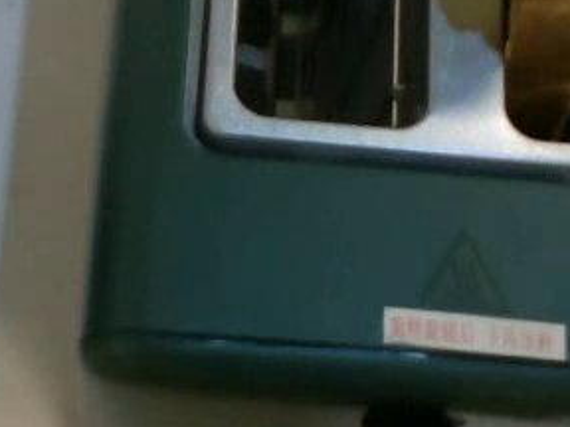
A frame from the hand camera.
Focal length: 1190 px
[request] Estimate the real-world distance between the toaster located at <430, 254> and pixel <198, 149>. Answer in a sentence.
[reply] A string stretched from the toaster located at <430, 254> to pixel <198, 149> would measure 43 millimeters.
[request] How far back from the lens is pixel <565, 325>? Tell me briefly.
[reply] The range from the camera to pixel <565, 325> is 203 millimeters.
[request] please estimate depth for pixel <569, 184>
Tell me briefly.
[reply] The distance between the lens and pixel <569, 184> is 212 millimeters.
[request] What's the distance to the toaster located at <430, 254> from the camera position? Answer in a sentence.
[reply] From the look of it, the toaster located at <430, 254> is 204 millimeters from the camera.
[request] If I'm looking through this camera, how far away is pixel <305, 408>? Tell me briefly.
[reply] Pixel <305, 408> lies at roughly 205 millimeters from the camera.
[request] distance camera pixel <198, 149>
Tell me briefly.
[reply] The distance from the camera to pixel <198, 149> is 206 millimeters.
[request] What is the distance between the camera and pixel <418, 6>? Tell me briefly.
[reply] The photo places pixel <418, 6> at a depth of 227 millimeters.
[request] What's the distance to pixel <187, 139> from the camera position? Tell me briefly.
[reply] Pixel <187, 139> has a depth from the camera of 207 millimeters.
